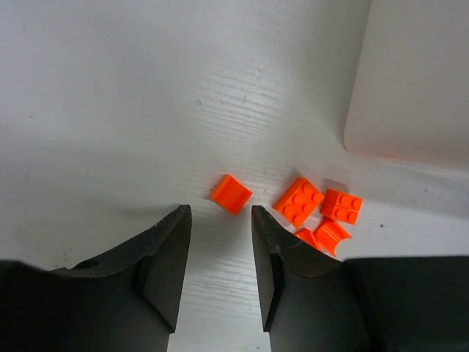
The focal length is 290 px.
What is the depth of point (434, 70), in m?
0.100
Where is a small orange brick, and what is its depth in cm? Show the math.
Position in the image: (334, 197)
Opposite edges: (325, 195), (361, 205)
Size in pixels = sqrt((361 - 325)^2 + (205 - 195)^2) = 37 px
Real size: about 2.0 cm
Depth = focal length * real size / size in pixels = 290 * 2.0 / 37 = 15.7 cm
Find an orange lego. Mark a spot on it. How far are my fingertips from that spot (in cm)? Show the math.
Where the fingertips would meet: at (224, 211), depth: about 14.9 cm
Orange lego: at (230, 194), depth: about 15.2 cm
Ahead = object depth - fingertip depth = 15.2 - 14.9 = 0.3 cm
Right of the fingertips: about 0.3 cm
Down from the fingertips: about -0.9 cm
Total distance = sqrt(ahead^2 + right^2 + down^2) = sqrt(0.3^2 + 0.3^2 + (-0.9)^2) = 1.0 cm
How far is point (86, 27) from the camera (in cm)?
13.2
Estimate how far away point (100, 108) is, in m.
0.137
